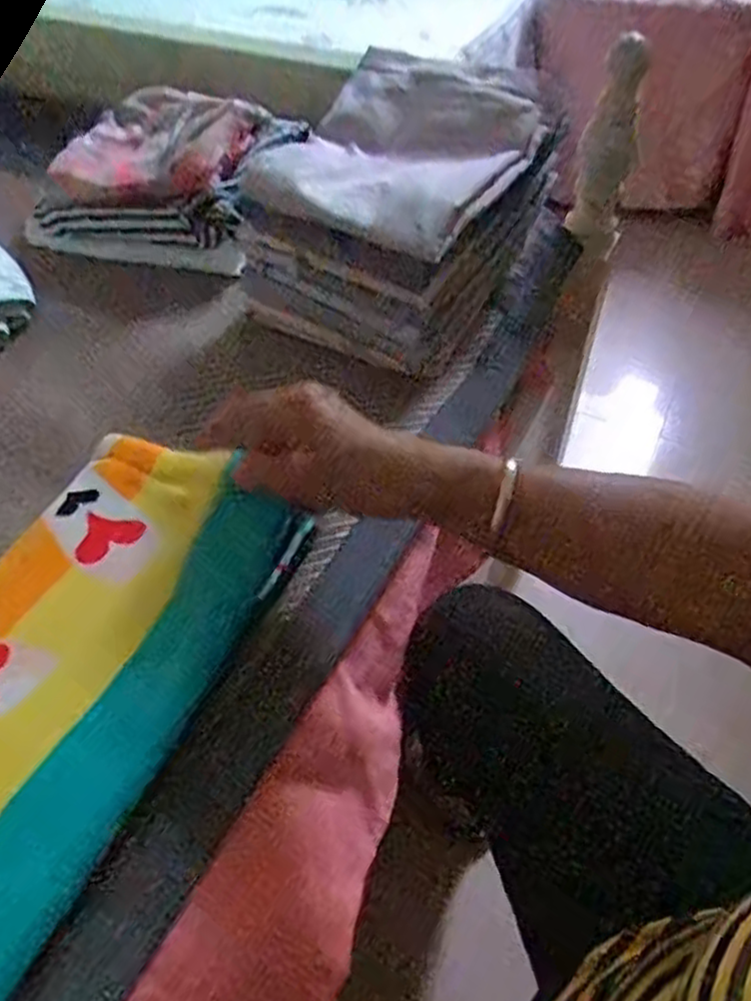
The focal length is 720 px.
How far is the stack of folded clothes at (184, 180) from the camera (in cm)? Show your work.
Edges: (25, 236), (309, 127)
True span: about 30.8 cm
Span in the image = sqrt((309 - 25)^2 + (236 - 127)^2) = 304 px
Depth = focal length * true span / span in the image = 720 * 30.8 / 304 = 72.9 cm
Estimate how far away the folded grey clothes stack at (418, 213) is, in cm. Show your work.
Edges: (401, 52), (401, 373)
True span: about 27.7 cm
Span in the image = 373 - 52 = 321 px
Depth = focal length * true span / span in the image = 720 * 27.7 / 321 = 62.1 cm
